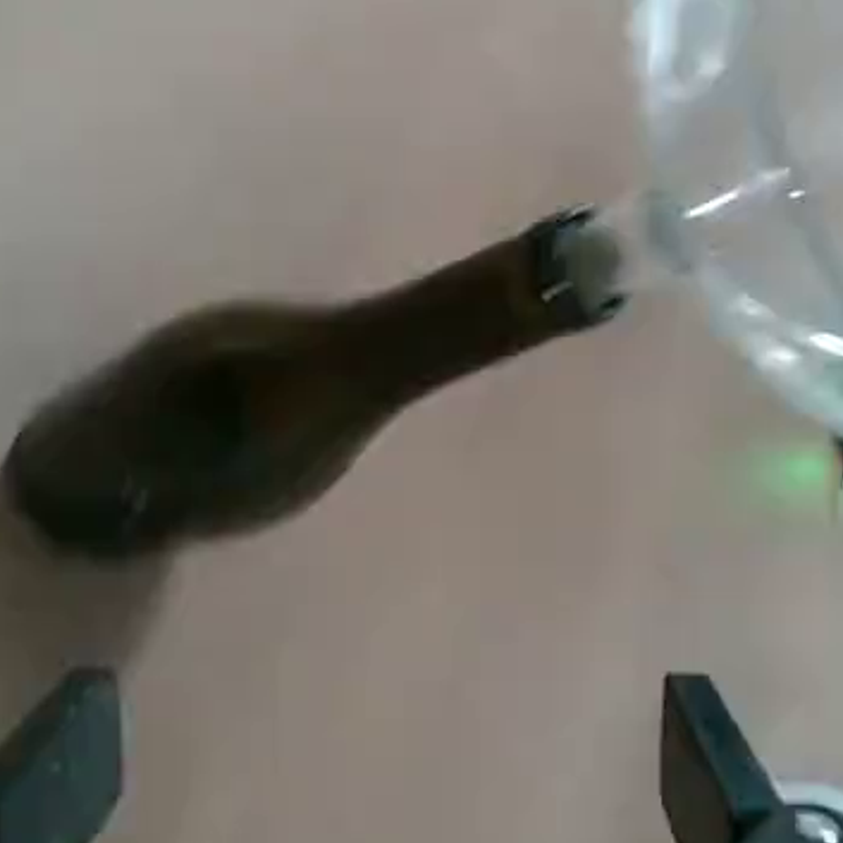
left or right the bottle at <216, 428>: Left.
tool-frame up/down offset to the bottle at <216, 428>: Up by 0.018 m.
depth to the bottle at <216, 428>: 0.304 m.
